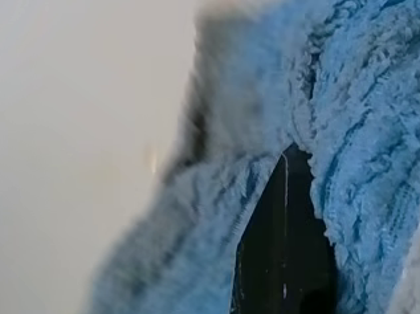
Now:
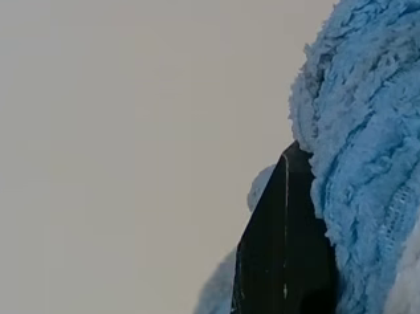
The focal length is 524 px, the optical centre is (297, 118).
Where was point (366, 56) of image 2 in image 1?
moved
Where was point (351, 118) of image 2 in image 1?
moved
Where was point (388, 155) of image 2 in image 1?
moved
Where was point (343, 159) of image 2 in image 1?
moved
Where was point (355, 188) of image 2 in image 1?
moved
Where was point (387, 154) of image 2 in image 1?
moved
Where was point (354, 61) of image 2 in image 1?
moved
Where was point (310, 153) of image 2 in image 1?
on the gripper
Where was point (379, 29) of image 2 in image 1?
moved
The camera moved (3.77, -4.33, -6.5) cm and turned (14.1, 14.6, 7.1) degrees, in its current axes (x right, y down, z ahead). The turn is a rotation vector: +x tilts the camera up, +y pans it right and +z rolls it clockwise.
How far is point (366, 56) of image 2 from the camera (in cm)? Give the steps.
Match in image 1: it moved, so can't triangulate
Depth ≈ 9.9 cm
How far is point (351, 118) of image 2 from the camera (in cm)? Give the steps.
Match in image 1: it moved, so can't triangulate
Depth ≈ 9.3 cm
